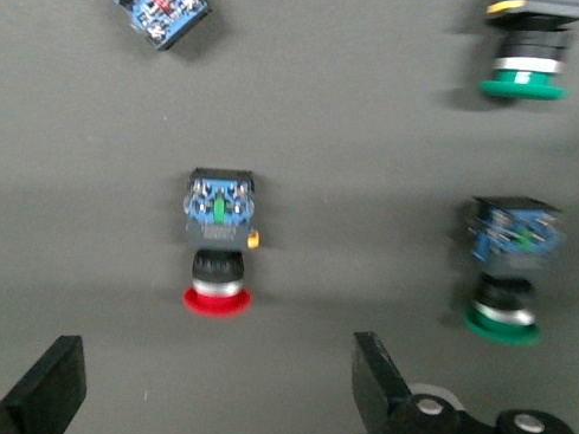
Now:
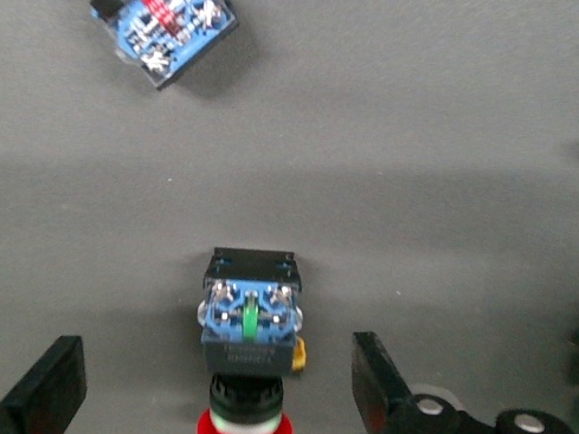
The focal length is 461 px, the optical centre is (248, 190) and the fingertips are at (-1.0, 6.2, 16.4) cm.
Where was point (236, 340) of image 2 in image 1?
[209, 223]
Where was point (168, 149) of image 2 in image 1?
[164, 96]
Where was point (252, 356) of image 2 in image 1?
[220, 235]
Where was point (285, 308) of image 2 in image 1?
[243, 200]
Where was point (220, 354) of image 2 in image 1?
[198, 233]
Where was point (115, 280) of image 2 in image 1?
[125, 193]
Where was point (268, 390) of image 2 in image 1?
[232, 260]
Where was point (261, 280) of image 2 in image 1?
[225, 179]
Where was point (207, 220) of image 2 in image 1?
[191, 146]
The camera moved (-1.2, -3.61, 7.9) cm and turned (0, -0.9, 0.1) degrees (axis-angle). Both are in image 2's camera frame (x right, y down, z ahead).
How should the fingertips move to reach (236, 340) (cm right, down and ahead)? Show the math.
Match in image 1: (209, 223)
Lens distortion: small
With the camera's turn undone = (209, 223) rotated by (0, 0.9, -0.1) degrees = (216, 223)
Disparity in y = 223 - 340 = -117 px
Pixels from centre = 223 - 190 = 33 px
Depth = (focal length × move down - pixels from centre × move ahead) / disparity = (461 × (-3.61) - 33 × 7.9) / (-117) = (-1664.21 - 260.7) / (-117) = -1924.91 / (-117) = 16.5 cm
Right of the camera = (x - centre x) × depth / focal length = (236 - 248) × 16.5 / 461 = -0.4 cm
Down from the camera = (y - centre y) × depth / focal length = (340 - 190) × 16.5 / 461 = 5.4 cm
From the fingertips = (right, down, depth) - fingertips = (-0.4, 5.4, 16.5) - (-1.0, 6.2, 16.4) = (0.6, -0.8, 0.1) cm
Would the fingertips close on that exact spot? yes
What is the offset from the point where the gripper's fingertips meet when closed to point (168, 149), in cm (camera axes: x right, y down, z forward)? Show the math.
Match in image 1: (164, 96)
Lens distortion: small
With the camera's turn undone = (164, 96) rotated by (0, 0.9, -0.1) degrees = (171, 96)
Disparity in y = 96 - 149 = -53 px
Pixels from centre = 96 - 190 = -94 px
Depth = (focal length × move down - pixels from centre × move ahead) / disparity = (461 × (-3.61) - (-94) × 7.9) / (-53) = (-1664.21 - (-742.6)) / (-53) = -921.61 / (-53) = 17.4 cm
Right of the camera = (x - centre x) × depth / focal length = (168 - 248) × 17.4 / 461 = -3.0 cm
Down from the camera = (y - centre y) × depth / focal length = (149 - 190) × 17.4 / 461 = -1.5 cm
From the fingertips = (right, down, depth) - fingertips = (-3.0, -1.5, 17.4) - (-1.0, 6.2, 16.4) = (-2.0, -7.7, 1.0) cm
Would the fingertips close on that exact spot? no
